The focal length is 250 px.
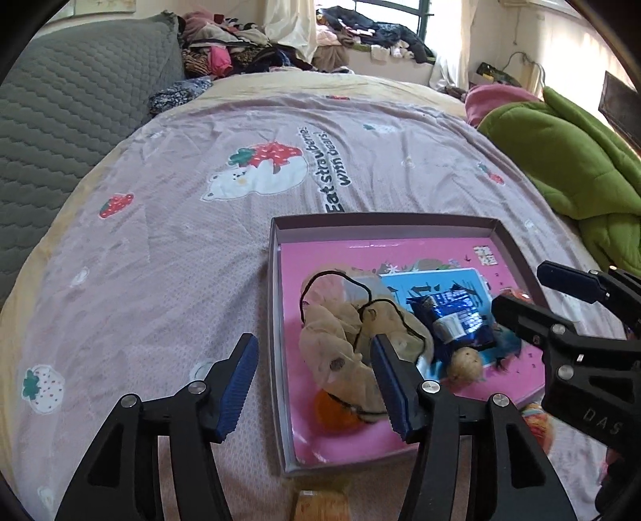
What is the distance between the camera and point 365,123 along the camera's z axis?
1.532 feet

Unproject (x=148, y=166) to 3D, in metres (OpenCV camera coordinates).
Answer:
(-0.315, -0.203, 0.352)

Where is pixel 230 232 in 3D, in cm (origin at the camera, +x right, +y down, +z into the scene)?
(-9.6, -4.8, 26.3)

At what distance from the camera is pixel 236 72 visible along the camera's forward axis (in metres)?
1.065

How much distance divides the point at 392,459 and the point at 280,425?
0.269 ft

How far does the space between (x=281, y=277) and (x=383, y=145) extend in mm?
338

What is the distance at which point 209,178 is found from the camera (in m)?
0.321

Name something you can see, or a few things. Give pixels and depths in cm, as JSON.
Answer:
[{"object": "mauve strawberry-bear sheet", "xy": [280, 168], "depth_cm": 33.9}]

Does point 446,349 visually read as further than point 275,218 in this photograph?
No

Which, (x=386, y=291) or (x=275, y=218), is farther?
(x=275, y=218)

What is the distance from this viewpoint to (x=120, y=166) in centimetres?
35.7

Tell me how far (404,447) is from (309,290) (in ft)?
0.467

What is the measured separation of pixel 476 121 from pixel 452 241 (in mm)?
588

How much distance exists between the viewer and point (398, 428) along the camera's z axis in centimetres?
6.8

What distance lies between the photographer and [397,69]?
180.0 cm

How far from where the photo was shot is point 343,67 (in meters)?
1.595

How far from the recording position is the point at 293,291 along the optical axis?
22.5 cm

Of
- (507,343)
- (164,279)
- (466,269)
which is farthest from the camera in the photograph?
(466,269)
